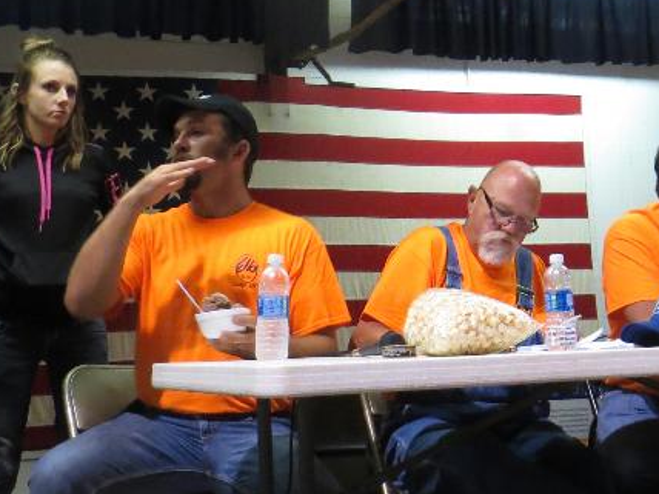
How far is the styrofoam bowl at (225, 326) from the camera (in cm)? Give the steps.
Edge pixels: (194, 318), (248, 313)
Physical size ≈ 11.4 cm
Size in the image = √((248 - 194)² + (318 - 313)²) = 54 px
Focal length ≈ 1120 px
Distance from the camera = focal length · physical size / size in the image = 1120 · 11.4 / 54 = 236.4 cm
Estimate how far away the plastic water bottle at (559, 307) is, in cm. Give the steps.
Edge pixels: (556, 253), (562, 348)
Physical size ≈ 20.5 cm
Size in the image = √((562 - 556)² + (348 - 253)²) = 95 px
Distance from the camera = focal length · physical size / size in the image = 1120 · 20.5 / 95 = 241.7 cm
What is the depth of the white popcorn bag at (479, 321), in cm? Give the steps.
Edge pixels: (403, 325), (540, 325)
Physical size ≈ 26.8 cm
Size in the image = 540 - 403 = 137 px
Distance from the camera = focal length · physical size / size in the image = 1120 · 26.8 / 137 = 219.1 cm
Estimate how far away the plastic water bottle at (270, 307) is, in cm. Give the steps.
Edge pixels: (273, 253), (272, 360)
Physical size ≈ 21.0 cm
Size in the image = √((273 - 272)² + (360 - 253)²) = 107 px
Distance from the camera = focal length · physical size / size in the image = 1120 · 21.0 / 107 = 219.8 cm
